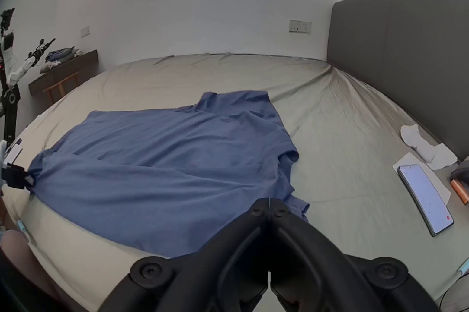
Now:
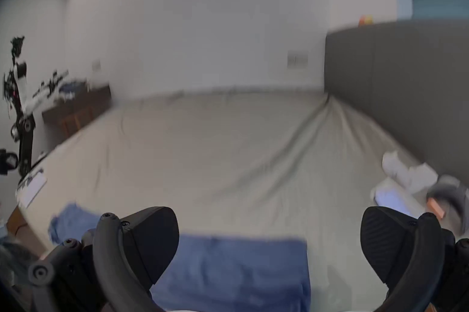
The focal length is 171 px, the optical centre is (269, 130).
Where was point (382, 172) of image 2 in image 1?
[403, 144]
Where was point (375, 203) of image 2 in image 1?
[400, 177]
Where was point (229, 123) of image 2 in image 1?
[219, 81]
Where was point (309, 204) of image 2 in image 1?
[320, 176]
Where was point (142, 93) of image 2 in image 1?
[131, 58]
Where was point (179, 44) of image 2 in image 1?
[172, 5]
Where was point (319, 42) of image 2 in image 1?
[325, 12]
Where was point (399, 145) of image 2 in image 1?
[414, 120]
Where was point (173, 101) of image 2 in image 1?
[161, 63]
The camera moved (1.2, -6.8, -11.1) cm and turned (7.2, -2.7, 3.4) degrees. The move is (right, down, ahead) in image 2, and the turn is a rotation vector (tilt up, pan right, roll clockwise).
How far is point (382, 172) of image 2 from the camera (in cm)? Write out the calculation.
In image 1: (403, 144)
Lens distortion: too large to triangulate
Depth ≈ 44.3 cm
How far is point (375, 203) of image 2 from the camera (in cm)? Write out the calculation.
In image 1: (400, 177)
Lens distortion: too large to triangulate
Depth ≈ 34.8 cm
